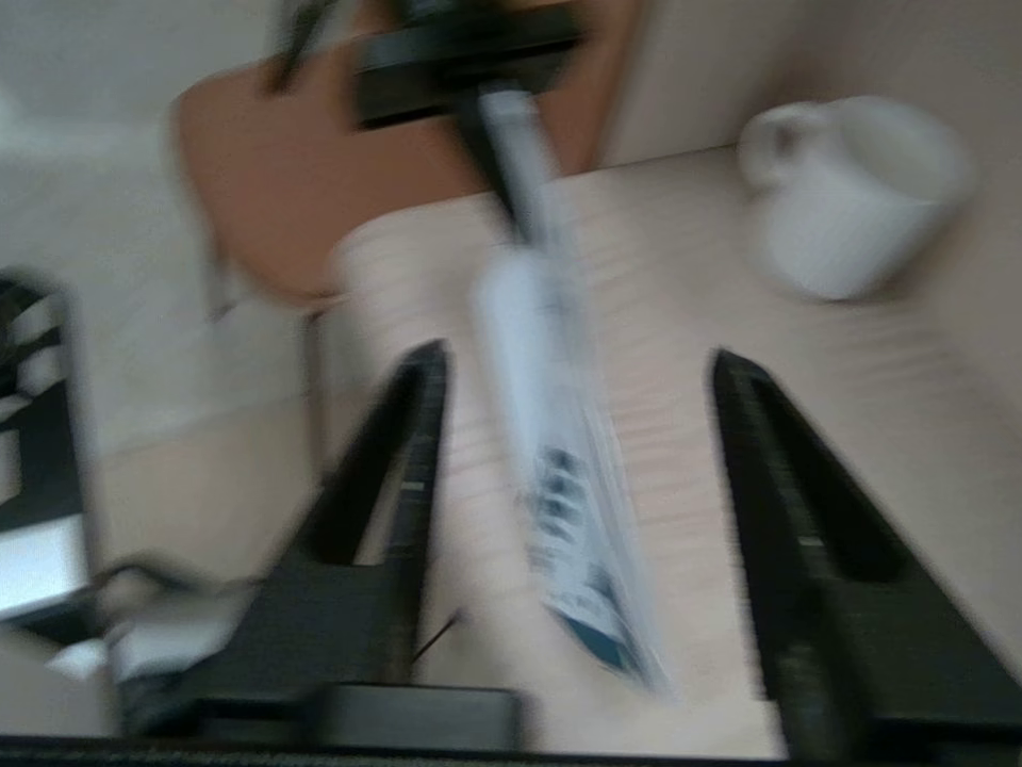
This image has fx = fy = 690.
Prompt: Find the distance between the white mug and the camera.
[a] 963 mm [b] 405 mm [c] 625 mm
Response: [b]

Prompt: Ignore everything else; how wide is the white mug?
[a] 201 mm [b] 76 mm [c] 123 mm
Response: [c]

